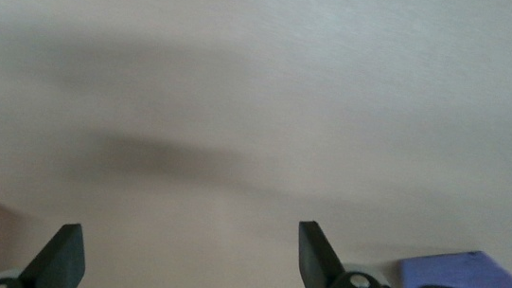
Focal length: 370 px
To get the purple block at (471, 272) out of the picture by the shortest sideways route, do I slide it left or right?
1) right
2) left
1
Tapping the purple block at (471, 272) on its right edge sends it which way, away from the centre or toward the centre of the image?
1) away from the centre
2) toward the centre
2
